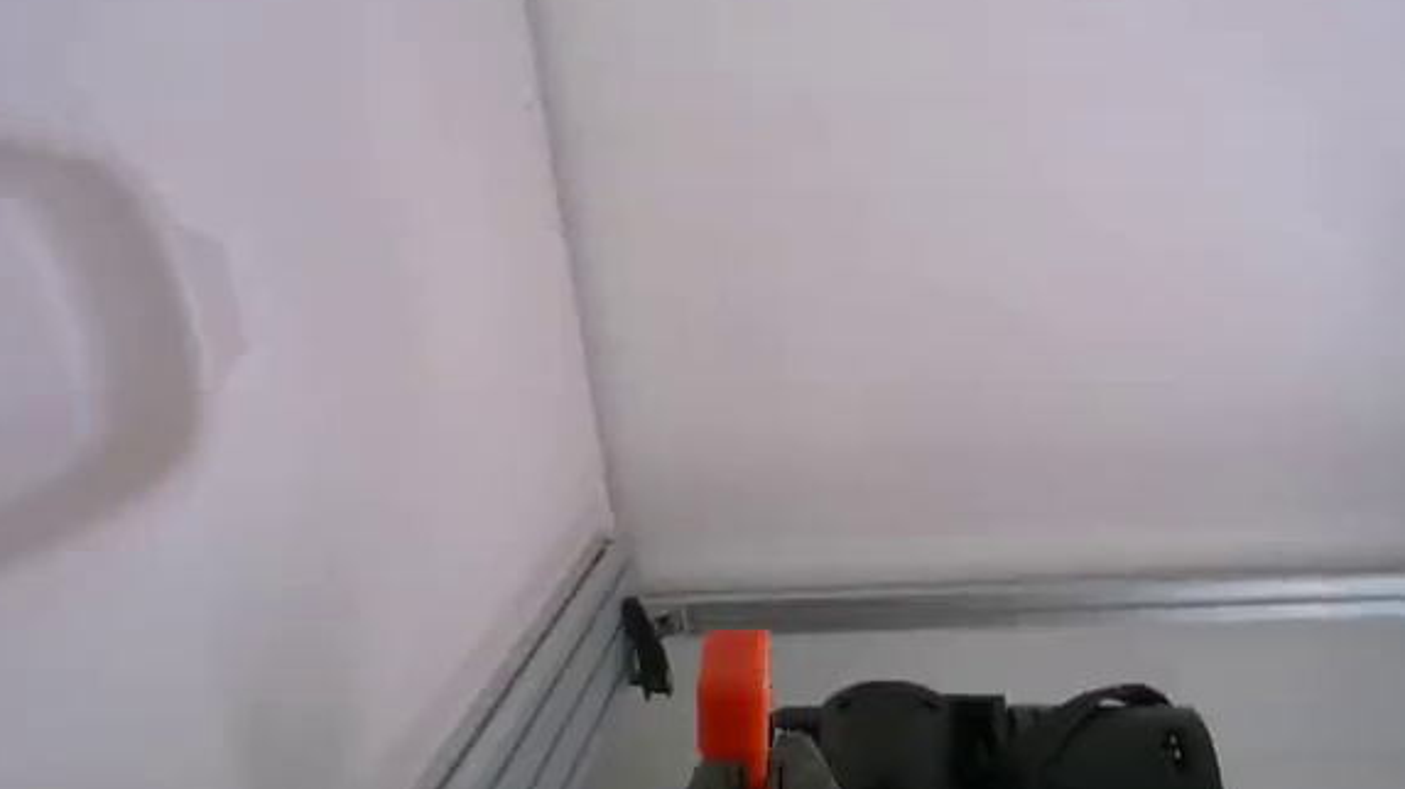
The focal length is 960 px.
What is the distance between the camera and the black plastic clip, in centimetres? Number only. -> 94.3
